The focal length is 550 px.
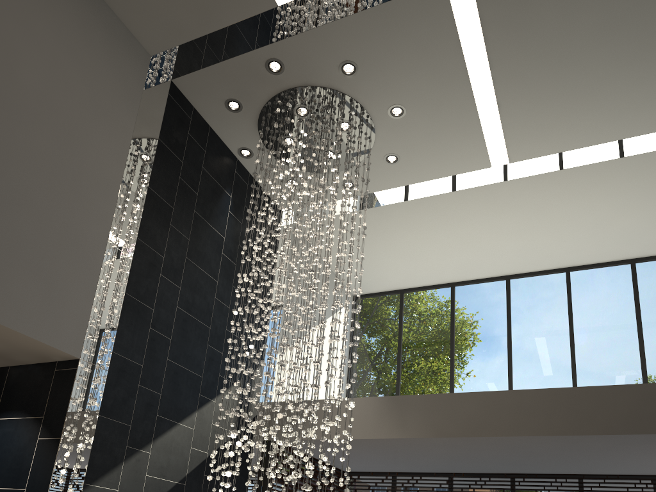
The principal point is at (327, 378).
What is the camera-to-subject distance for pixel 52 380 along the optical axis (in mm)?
4433

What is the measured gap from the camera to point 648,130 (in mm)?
5730

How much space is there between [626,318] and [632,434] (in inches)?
127

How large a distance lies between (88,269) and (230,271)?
2.06m

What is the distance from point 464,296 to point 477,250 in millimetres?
1000

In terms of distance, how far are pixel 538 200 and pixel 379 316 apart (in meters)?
3.31

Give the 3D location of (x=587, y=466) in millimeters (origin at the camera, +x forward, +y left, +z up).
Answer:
(6791, -3186, -1074)

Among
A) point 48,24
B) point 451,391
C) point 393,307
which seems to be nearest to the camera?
point 48,24

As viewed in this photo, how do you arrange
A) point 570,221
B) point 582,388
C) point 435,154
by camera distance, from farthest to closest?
point 570,221
point 435,154
point 582,388

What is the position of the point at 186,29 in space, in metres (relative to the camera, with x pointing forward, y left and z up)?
(5.05, 1.29, 3.19)

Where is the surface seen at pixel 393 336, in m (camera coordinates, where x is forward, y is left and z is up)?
(9.25, -1.10, 0.70)

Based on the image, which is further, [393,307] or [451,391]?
[393,307]

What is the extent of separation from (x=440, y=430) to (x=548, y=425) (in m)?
1.10

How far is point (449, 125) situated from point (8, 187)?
14.1 feet

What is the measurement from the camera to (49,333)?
4138 millimetres

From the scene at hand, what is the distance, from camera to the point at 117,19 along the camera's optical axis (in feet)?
16.3

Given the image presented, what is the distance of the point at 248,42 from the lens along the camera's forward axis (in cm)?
513

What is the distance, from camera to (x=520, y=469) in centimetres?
735

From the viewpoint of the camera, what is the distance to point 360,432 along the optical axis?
21.0ft

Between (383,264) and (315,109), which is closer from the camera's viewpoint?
(315,109)

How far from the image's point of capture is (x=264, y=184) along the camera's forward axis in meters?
5.72

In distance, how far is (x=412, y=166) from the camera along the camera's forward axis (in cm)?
653
